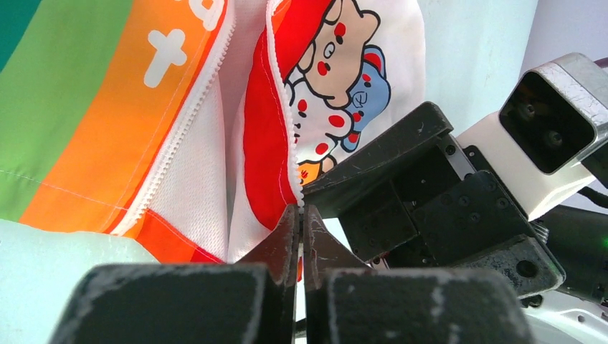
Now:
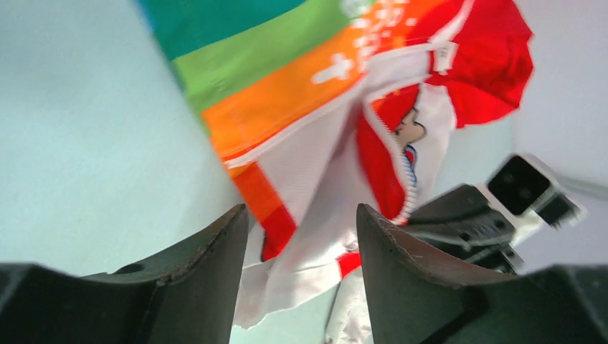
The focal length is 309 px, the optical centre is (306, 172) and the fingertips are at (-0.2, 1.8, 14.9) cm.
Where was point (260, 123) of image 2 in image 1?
[120, 174]
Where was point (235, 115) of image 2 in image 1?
[74, 189]
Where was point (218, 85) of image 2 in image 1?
[18, 177]
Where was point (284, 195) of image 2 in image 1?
[194, 236]
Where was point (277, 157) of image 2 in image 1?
[169, 193]
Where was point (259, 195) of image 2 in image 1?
[168, 245]
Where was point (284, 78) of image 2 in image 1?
[109, 106]
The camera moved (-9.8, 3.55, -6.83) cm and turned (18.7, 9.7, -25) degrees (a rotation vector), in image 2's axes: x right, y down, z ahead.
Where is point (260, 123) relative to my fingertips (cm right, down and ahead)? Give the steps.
Same point in image 1: (120, 174)
Lens distortion: small
Corrected for the turn = (120, 174) rotated by (-18.7, -9.7, 25) degrees = (35, 177)
Shift in x = 35 − 260 = -225 px
Pixels from centre = 35 − 306 = -271 px
Depth = (focal length × move right − pixels from centre × move ahead) / shift = (309 × (-9.8) − (-271) × (-6.83)) / (-225) = (-3028.2 − 1850.93) / (-225) = -4879.13 / (-225) = 21.7 cm
Right of the camera = (x − centre x) × depth / focal length = (260 − 306) × 21.7 / 309 = -3.2 cm
Down from the camera = (y − centre y) × depth / focal length = (123 − 172) × 21.7 / 309 = -3.4 cm
Offset = (right, down, depth) − fingertips = (-3.2, -3.4, 21.7) − (-0.2, 1.8, 14.9) = (-3.0, -5.2, 6.8) cm
Between the fingers? no
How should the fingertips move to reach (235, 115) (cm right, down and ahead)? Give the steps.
Same point in image 1: (74, 189)
Lens distortion: small
Corrected for the turn = (74, 189) rotated by (-18.7, -9.7, 25) degrees = (-30, 168)
Shift in x = -30 − 235 = -265 px
Pixels from centre = -30 − 306 = -336 px
Depth = (focal length × move right − pixels from centre × move ahead) / shift = (309 × (-9.8) − (-336) × (-6.83)) / (-265) = (-3028.2 − 2294.88) / (-265) = -5323.08 / (-265) = 20.1 cm
Right of the camera = (x − centre x) × depth / focal length = (235 − 306) × 20.1 / 309 = -4.6 cm
Down from the camera = (y − centre y) × depth / focal length = (115 − 172) × 20.1 / 309 = -3.7 cm
Offset = (right, down, depth) − fingertips = (-4.6, -3.7, 20.1) − (-0.2, 1.8, 14.9) = (-4.4, -5.5, 5.2) cm
Between the fingers? no
